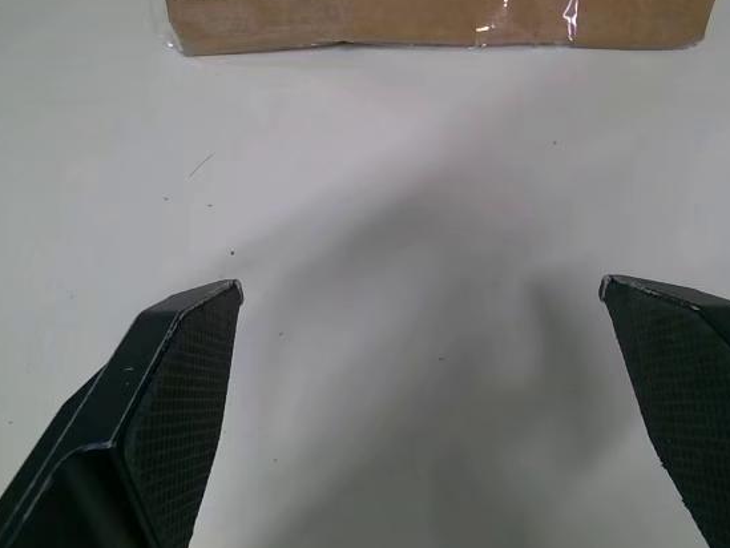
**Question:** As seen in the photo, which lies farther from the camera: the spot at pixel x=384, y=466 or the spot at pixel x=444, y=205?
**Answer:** The spot at pixel x=444, y=205, it's more distant.

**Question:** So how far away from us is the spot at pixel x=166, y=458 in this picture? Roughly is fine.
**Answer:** 7 cm, roughly.

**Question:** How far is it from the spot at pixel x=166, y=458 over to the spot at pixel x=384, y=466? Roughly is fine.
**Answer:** It comes to 8 cm.

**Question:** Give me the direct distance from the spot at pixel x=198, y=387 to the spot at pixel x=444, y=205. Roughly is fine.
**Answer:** My estimate is 12 cm.

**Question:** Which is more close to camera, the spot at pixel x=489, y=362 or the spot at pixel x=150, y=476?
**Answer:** The spot at pixel x=150, y=476 is nearer the lens.

